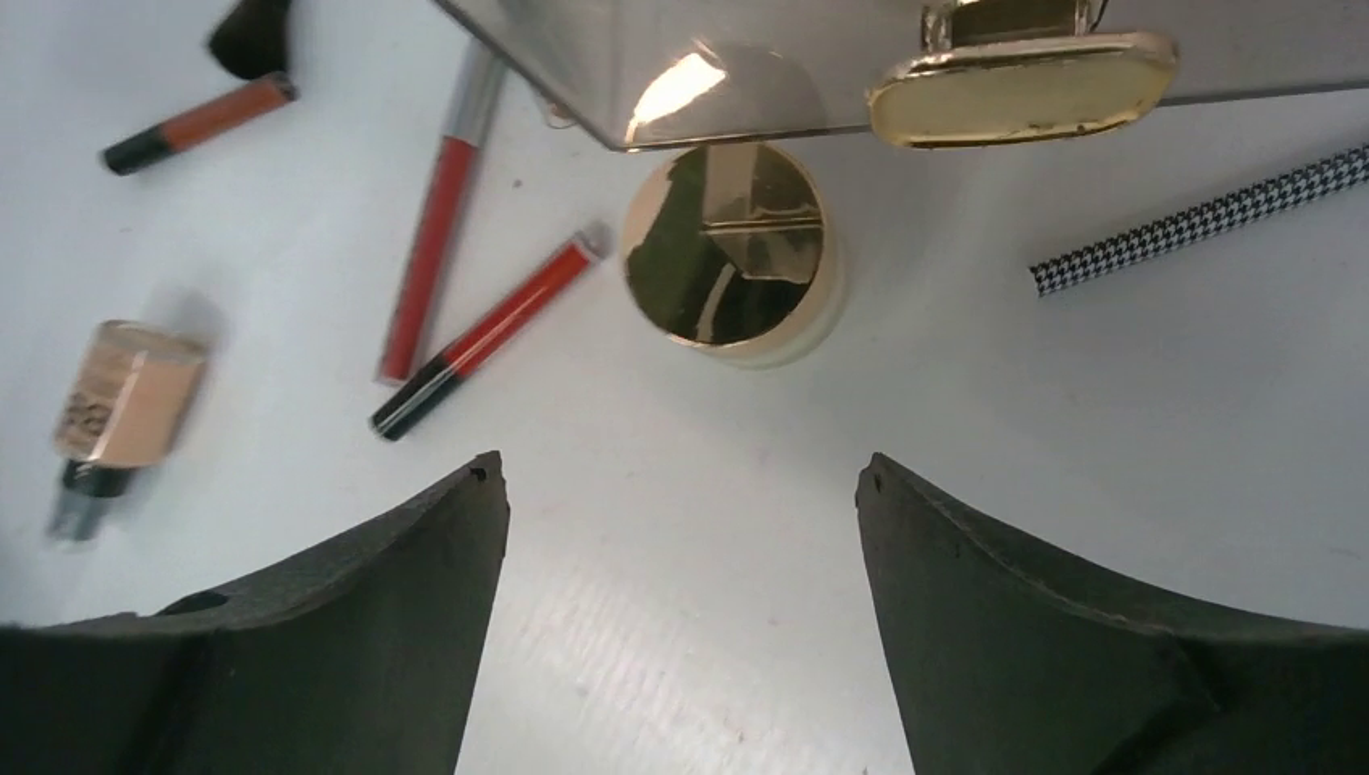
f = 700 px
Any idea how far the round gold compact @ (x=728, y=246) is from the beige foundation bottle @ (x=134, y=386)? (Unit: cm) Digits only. 25.0
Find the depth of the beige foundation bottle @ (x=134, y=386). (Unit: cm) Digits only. 27.1
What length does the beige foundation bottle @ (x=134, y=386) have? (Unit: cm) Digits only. 9.4
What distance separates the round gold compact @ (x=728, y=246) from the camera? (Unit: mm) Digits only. 177
